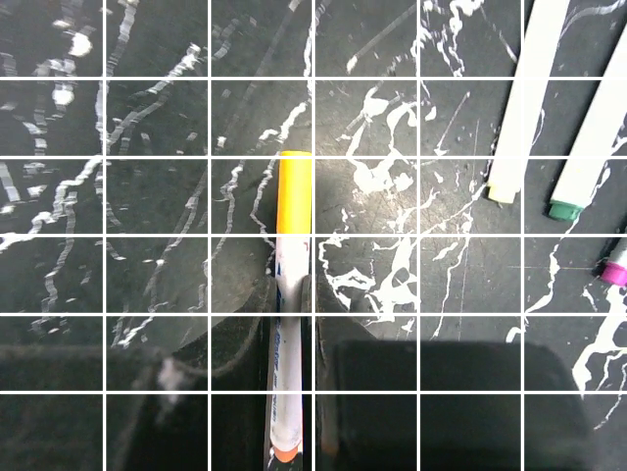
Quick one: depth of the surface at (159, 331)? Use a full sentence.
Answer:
The depth of the surface at (159, 331) is 17.2 cm.
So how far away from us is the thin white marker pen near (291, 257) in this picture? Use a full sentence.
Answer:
The depth of the thin white marker pen near (291, 257) is 13.9 cm.
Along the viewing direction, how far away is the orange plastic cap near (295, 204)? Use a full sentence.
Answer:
The camera sees the orange plastic cap near (295, 204) at a depth of 13.6 cm.
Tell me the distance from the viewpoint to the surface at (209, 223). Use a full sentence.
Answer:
Relative to the camera, the surface at (209, 223) sits at a depth of 16.6 cm.
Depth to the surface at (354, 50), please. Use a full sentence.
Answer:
Relative to the camera, the surface at (354, 50) sits at a depth of 15.8 cm.
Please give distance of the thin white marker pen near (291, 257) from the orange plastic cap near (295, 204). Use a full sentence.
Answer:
The thin white marker pen near (291, 257) and the orange plastic cap near (295, 204) sit about 1.9 cm from each other.
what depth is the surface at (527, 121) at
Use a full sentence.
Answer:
The distance from the camera to the surface at (527, 121) is 15.4 cm.
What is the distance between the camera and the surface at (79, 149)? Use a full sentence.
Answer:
The depth of the surface at (79, 149) is 16.2 cm.
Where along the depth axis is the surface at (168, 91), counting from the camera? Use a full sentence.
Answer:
The camera sees the surface at (168, 91) at a depth of 16.0 cm.
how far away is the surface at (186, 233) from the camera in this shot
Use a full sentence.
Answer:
Seen from the camera, the surface at (186, 233) lies at a depth of 16.7 cm.
